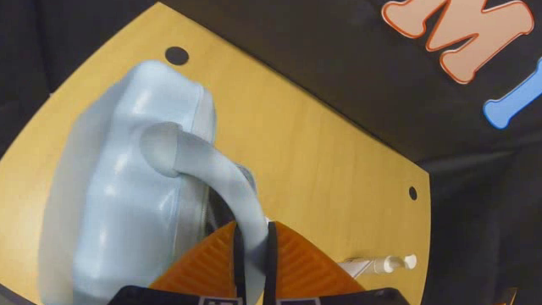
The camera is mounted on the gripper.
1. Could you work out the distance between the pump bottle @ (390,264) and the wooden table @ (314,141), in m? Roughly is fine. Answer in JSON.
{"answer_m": 0.37}
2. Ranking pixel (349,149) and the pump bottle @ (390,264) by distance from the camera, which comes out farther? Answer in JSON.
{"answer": "pixel (349,149)"}
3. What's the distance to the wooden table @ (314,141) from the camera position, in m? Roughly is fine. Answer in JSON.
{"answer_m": 0.65}
